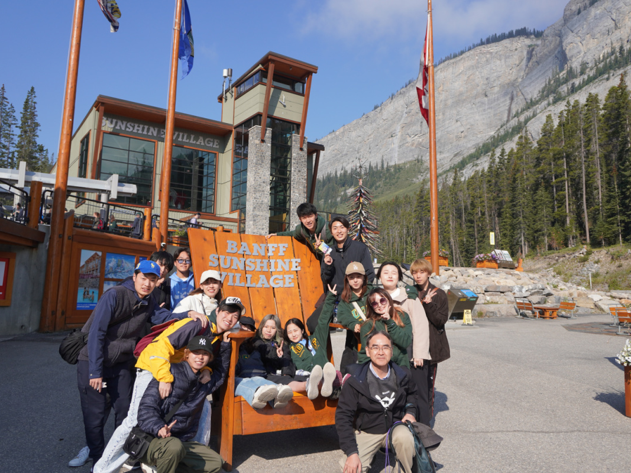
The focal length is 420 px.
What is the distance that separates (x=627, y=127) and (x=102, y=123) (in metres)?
56.1

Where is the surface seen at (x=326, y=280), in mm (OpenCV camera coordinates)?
(112, 455, 4385)

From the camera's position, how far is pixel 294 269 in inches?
209

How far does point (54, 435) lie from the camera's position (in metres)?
4.18

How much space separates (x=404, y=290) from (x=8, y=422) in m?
4.32

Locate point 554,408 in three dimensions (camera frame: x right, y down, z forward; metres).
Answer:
(2.96, 2.13, 5.17)

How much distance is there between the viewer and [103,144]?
23045mm

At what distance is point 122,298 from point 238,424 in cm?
136

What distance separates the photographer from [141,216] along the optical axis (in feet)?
50.6

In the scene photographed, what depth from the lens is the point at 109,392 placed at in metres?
3.48

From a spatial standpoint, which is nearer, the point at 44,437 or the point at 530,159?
the point at 44,437

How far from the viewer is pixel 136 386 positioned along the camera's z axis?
3196 millimetres

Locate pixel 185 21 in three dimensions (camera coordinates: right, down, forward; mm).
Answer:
(-4521, -7522, 15019)

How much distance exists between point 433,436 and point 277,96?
23.5m

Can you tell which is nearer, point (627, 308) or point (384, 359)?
point (384, 359)

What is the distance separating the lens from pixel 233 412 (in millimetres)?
3427

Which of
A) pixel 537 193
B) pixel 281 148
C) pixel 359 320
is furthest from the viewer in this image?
pixel 537 193

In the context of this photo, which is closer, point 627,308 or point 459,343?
point 459,343

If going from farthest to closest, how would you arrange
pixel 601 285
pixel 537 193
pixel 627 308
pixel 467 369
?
pixel 537 193 > pixel 601 285 > pixel 627 308 > pixel 467 369

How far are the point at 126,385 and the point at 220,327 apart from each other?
0.90m

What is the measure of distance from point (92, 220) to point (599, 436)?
1463 centimetres

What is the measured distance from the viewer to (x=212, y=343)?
11.0ft

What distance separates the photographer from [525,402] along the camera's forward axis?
214 inches
